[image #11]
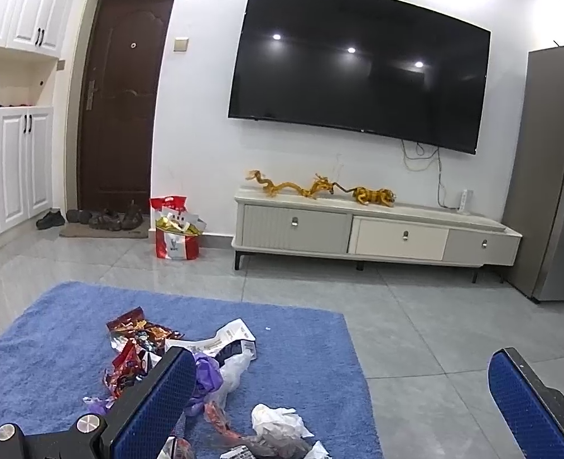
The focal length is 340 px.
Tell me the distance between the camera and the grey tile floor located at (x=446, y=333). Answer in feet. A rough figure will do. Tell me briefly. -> Estimated at 5 ft.
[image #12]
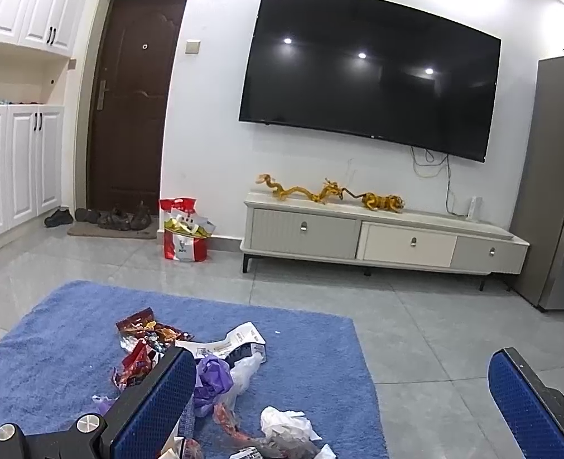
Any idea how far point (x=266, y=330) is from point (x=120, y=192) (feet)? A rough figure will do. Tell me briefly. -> roughly 9 ft
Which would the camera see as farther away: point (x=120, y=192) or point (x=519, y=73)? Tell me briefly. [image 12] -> My answer is point (x=120, y=192).
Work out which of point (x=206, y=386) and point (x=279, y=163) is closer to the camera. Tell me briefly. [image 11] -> The nearer one is point (x=206, y=386).
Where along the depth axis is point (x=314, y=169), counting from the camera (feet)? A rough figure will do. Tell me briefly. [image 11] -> It's 7 ft away.
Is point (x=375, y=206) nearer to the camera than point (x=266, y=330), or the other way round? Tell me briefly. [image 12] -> Point (x=266, y=330) is closer.
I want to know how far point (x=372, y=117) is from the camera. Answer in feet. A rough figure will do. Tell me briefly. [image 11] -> Roughly 6 ft from the viewpoint.
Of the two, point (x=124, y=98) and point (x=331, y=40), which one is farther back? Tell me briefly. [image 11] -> My answer is point (x=124, y=98).
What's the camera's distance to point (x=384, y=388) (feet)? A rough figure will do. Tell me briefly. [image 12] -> Looks like 3 ft.
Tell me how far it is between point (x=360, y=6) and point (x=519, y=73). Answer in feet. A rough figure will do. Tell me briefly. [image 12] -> Estimated: 4 ft.
